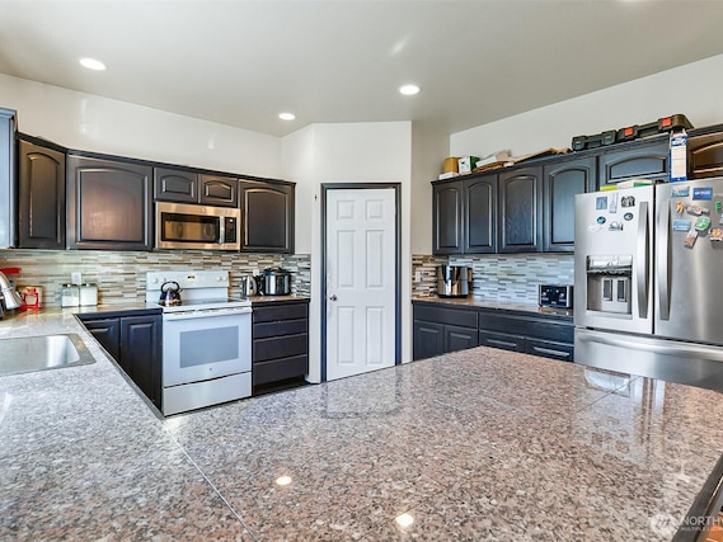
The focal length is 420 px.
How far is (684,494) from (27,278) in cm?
395

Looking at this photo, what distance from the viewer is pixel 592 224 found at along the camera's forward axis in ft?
8.47

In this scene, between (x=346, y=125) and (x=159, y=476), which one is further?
(x=346, y=125)

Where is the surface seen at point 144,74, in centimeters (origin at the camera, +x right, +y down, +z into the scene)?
(-157, -142, 302)

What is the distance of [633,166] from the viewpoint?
281cm

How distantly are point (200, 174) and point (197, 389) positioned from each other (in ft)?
6.00

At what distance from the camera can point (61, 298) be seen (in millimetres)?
3249

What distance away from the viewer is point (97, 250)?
3163 millimetres

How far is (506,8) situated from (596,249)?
147 cm

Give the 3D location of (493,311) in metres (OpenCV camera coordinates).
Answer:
(1.03, 0.32, 3.27)

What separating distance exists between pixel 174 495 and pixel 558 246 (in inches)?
124

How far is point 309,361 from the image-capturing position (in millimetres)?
4070

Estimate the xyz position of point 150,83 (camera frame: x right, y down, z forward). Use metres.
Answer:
(-1.60, -1.43, 3.17)

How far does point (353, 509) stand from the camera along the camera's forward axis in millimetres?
560

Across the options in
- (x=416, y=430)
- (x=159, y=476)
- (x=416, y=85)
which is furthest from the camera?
(x=416, y=85)

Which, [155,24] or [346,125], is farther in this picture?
[346,125]

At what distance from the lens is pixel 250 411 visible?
3.07 feet

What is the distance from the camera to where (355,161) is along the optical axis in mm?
4004

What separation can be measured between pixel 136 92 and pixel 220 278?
1.73 metres

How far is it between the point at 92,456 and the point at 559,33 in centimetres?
292

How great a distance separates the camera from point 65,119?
3.32 metres

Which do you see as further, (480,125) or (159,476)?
(480,125)

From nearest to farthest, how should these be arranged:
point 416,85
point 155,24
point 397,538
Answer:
point 397,538, point 155,24, point 416,85
